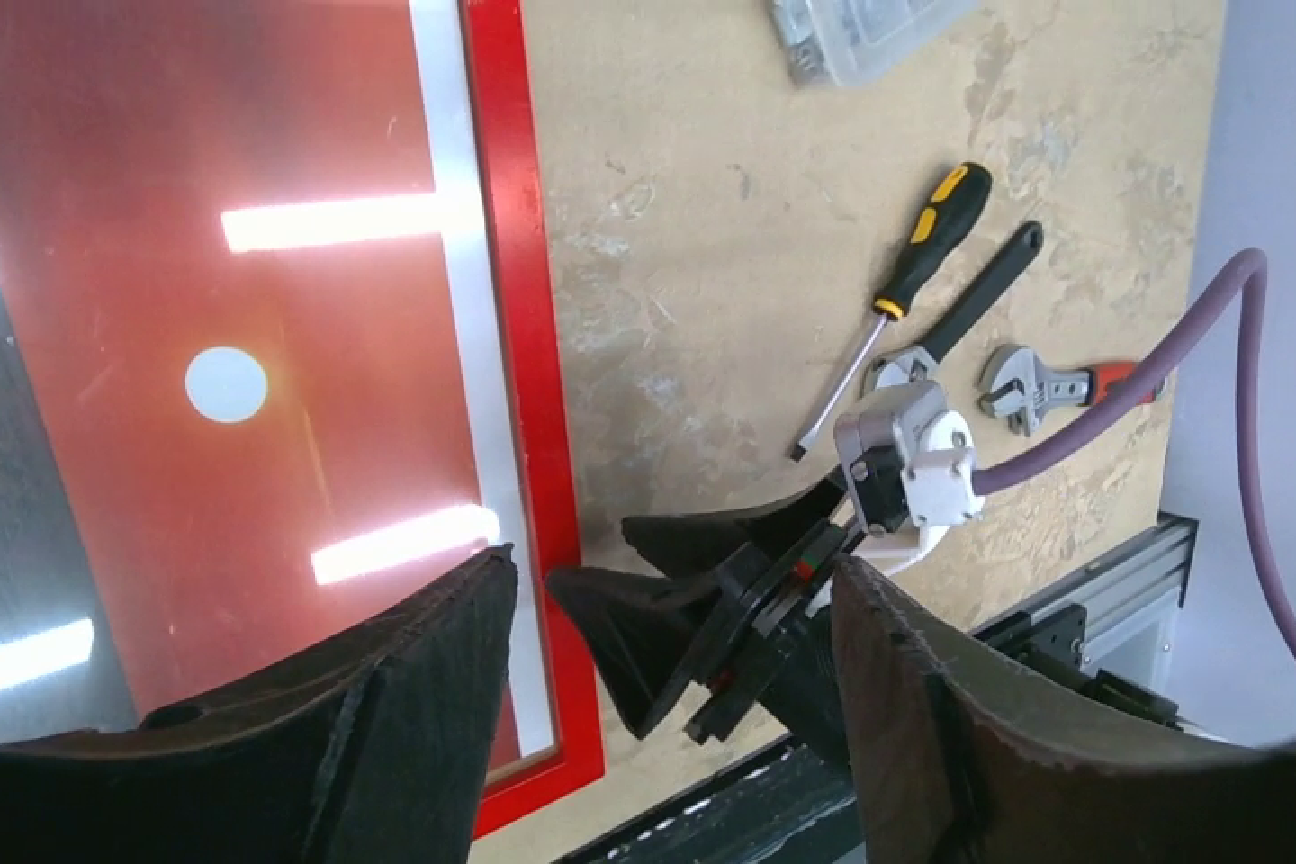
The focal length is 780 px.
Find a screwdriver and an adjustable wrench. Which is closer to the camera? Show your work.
Screwdriver: at (954, 206), depth ~ 43.0 cm
Adjustable wrench: at (1030, 387), depth ~ 52.8 cm
Depths: 43.0 < 52.8
Closer to the camera: screwdriver
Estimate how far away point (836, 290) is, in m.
0.426
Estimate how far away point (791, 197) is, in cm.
39.4
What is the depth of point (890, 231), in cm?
44.0
